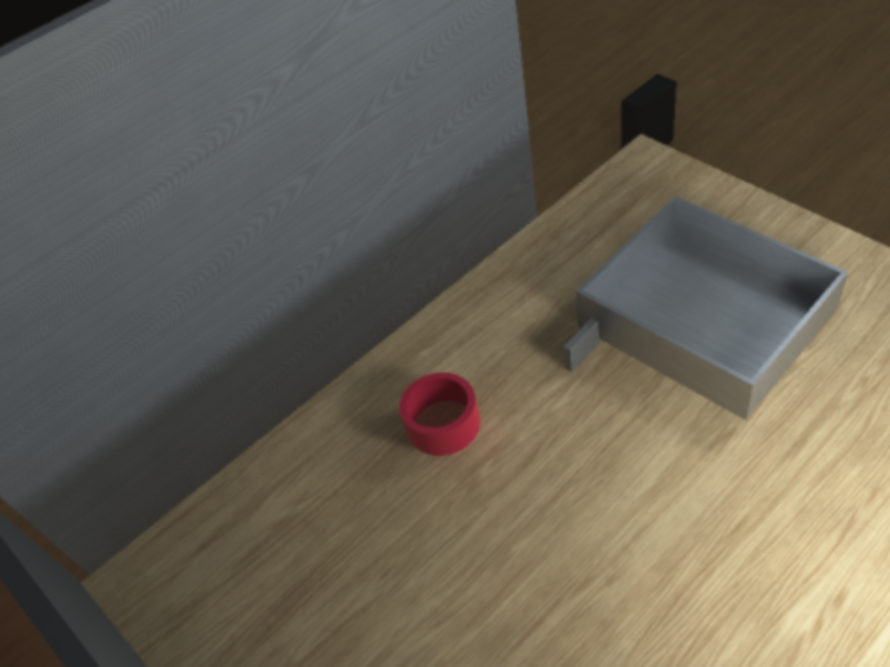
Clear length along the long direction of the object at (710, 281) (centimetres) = 24.8 cm
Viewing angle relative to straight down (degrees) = 43 deg
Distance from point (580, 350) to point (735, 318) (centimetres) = 21.4 cm
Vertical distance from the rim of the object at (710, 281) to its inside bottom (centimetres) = 6.4 cm
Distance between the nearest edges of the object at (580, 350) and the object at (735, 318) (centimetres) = 0.8 cm
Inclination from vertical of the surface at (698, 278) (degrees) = 90 deg
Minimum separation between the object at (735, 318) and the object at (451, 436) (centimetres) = 18.5 cm
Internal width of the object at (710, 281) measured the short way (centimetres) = 21.2 cm
